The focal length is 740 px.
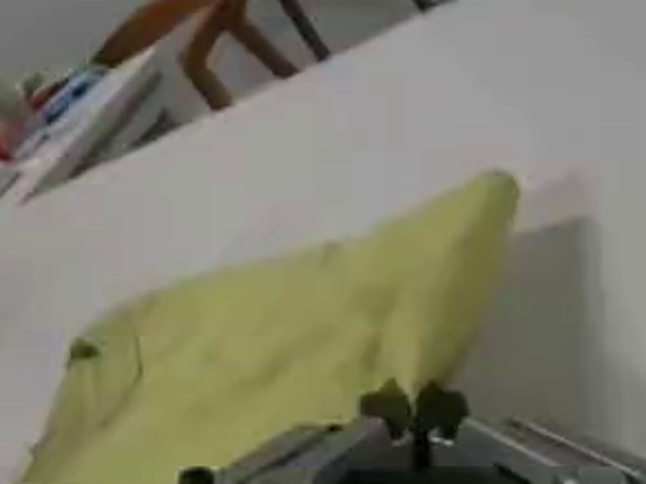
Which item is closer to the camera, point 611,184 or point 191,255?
point 611,184

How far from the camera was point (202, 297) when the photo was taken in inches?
15.21

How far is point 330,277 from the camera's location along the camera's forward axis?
0.332m

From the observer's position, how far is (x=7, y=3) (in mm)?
2483

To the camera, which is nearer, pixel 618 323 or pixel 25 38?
pixel 618 323

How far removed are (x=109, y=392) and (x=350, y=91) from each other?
0.880ft

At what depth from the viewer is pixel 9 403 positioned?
488 mm

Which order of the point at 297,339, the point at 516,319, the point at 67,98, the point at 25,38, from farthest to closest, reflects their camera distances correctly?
1. the point at 25,38
2. the point at 67,98
3. the point at 297,339
4. the point at 516,319

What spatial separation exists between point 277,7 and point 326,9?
14.5cm

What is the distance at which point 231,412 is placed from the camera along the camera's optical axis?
0.313 metres

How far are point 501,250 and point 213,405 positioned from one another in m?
0.141

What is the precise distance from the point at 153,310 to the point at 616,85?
0.874 feet

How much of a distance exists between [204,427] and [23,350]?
0.280m

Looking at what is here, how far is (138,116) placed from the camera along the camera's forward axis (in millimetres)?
1124

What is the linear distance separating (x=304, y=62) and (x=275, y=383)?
6.590 ft

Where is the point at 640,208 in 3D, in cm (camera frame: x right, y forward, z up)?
(12.1, 26.8, 1.3)

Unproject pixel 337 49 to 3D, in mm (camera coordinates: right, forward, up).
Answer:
(48, 2175, 567)

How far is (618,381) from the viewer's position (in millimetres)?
219

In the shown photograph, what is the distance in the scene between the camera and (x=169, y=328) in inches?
15.34

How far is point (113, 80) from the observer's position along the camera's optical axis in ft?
3.822

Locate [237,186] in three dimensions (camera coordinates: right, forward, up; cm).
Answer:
(-5.9, 52.8, 3.9)

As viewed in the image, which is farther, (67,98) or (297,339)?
(67,98)

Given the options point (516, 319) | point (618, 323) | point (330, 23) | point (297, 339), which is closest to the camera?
point (618, 323)
